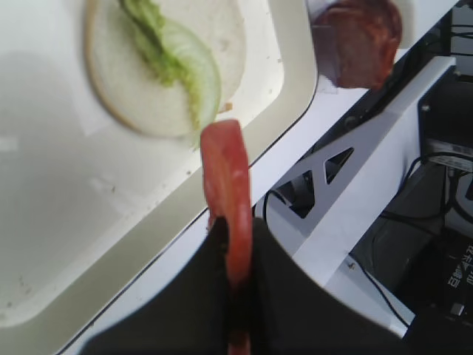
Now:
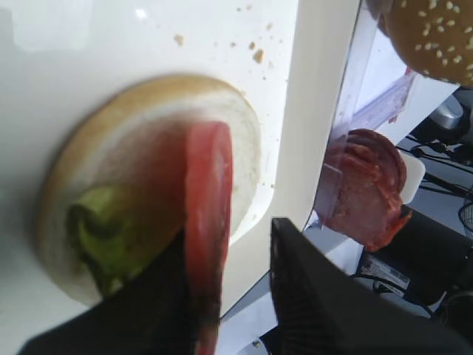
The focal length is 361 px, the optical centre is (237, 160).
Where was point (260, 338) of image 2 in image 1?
[354, 259]
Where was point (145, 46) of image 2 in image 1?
out of view
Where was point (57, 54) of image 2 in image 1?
out of view
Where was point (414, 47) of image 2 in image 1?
out of view
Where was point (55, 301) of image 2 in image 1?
[118, 133]
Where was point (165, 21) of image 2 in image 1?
out of view
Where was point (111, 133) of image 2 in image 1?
out of view
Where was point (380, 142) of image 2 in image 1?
out of view
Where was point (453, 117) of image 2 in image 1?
out of view
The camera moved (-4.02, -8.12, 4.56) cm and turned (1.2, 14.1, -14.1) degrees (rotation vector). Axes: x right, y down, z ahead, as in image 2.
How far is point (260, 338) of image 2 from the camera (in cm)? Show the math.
In image 1: (354, 259)
Lens distortion: small
With the camera's turn undone = (354, 259) rotated by (-1.2, -14.1, 14.1) degrees = (235, 277)
Parallax in y = 277 - 338 = -61 px
Pixels from centre = 277 - 160 = 117 px
Depth = (focal length * move down - pixels from centre * move ahead) / parallax = (361 * (-8.12) - 117 * 4.56) / (-61) = (-2931.32 - 533.52) / (-61) = -3464.84 / (-61) = 56.8 cm
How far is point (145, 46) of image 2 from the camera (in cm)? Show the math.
In image 1: out of view, so can't triangulate
Depth by eye ~ 11.0 cm
